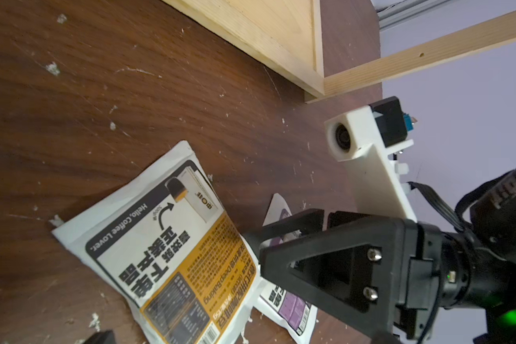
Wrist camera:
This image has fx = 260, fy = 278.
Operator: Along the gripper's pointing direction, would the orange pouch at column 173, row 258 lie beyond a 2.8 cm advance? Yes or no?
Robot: Yes
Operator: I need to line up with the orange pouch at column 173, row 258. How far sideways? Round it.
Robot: 4 cm to the left
